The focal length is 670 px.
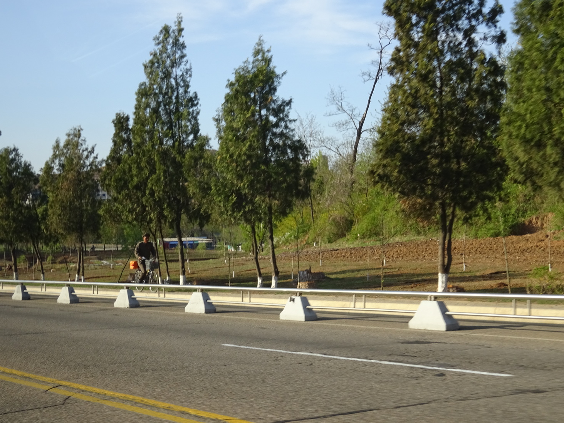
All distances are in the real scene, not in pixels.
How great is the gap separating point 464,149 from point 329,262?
22791mm

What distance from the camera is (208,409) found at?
6979 mm

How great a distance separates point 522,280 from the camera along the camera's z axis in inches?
1048

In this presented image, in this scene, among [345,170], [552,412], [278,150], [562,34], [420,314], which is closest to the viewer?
[552,412]

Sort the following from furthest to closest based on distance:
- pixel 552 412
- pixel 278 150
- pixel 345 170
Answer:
pixel 345 170, pixel 278 150, pixel 552 412

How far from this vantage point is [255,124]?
101 feet

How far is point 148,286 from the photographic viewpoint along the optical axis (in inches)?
853

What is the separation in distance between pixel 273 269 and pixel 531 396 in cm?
2430

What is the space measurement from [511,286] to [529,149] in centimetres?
714

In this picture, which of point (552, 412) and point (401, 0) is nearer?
point (552, 412)

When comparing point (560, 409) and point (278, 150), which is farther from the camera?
point (278, 150)

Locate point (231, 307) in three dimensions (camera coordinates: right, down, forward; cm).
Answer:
(-155, 296, 2063)

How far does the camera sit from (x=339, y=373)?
29.3 ft

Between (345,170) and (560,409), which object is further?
(345,170)

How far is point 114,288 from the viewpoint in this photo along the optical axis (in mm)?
33321

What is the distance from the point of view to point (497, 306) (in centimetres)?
1629

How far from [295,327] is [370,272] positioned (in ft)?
72.3

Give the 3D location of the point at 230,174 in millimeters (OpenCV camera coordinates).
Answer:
(-2363, -1695, 30484)

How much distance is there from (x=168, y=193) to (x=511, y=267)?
1799 centimetres

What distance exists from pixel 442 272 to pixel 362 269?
609 inches

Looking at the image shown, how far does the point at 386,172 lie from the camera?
2362 centimetres

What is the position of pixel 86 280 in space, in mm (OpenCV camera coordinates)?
(-14112, 4981, 48069)

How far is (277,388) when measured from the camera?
26.2 ft
